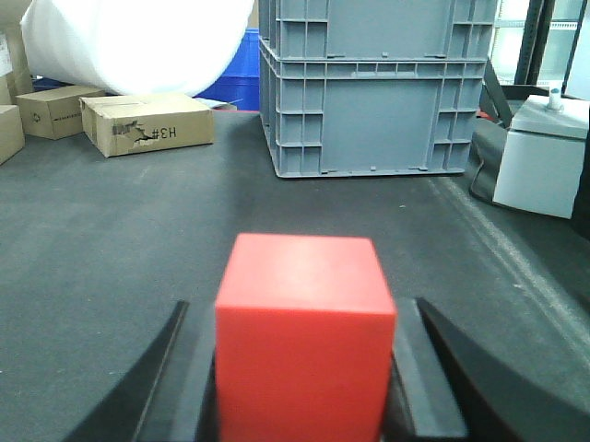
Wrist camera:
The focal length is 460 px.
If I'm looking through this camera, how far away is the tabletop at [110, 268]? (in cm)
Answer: 59.6 centimetres
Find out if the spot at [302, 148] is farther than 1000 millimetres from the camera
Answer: no
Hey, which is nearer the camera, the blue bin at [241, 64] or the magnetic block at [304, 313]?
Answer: the magnetic block
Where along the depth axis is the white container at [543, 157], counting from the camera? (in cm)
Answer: 72.0 centimetres
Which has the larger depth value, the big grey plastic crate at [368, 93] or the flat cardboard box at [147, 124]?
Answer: the flat cardboard box
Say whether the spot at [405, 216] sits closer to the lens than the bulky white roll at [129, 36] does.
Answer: yes
